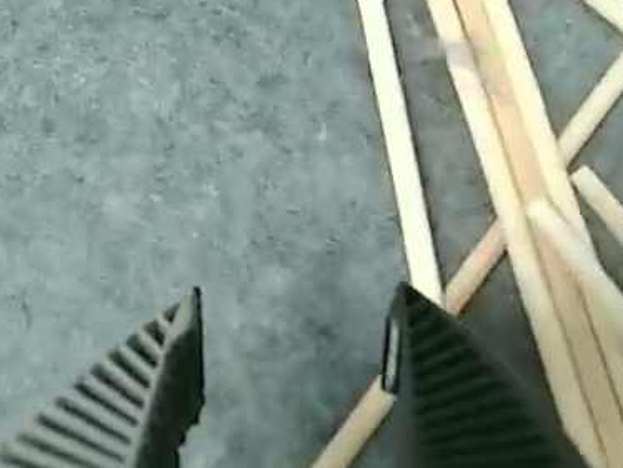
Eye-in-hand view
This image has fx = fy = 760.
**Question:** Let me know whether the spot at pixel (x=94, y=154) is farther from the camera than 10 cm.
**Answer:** yes

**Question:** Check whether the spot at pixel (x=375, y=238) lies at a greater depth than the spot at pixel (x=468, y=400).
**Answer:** yes

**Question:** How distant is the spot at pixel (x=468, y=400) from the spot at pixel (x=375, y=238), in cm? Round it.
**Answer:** roughly 7 cm

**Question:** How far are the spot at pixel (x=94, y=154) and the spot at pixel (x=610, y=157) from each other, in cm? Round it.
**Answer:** roughly 12 cm

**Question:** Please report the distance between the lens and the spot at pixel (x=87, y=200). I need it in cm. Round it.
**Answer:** roughly 17 cm

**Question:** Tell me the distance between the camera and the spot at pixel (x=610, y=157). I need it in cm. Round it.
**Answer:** roughly 18 cm

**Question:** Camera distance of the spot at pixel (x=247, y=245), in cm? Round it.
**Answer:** roughly 17 cm

